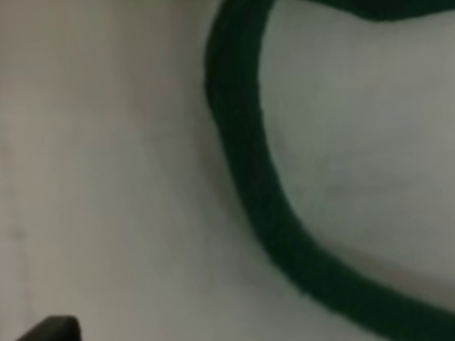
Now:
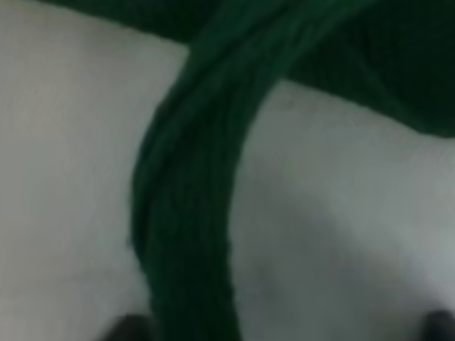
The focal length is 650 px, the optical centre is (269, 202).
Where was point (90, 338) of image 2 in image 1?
[194, 186]
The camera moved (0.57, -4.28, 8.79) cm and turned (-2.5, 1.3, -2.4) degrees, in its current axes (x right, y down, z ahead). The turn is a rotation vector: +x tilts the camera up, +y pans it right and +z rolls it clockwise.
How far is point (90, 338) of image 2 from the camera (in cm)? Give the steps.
In image 1: (194, 186)
Lens distortion: small
Without the rotation = (194, 186) rotated by (2.5, -1.3, 2.4) degrees = (180, 154)
Parallax in y = 154 - 338 = -184 px
Pixels from centre = 154 - 202 = -48 px
Depth = (focal length × move down - pixels from centre × move ahead) / parallax = (650 × (-4.28) - (-48) × 8.79) / (-184) = (-2782 - (-421.92)) / (-184) = -2360.08 / (-184) = 12.8 cm
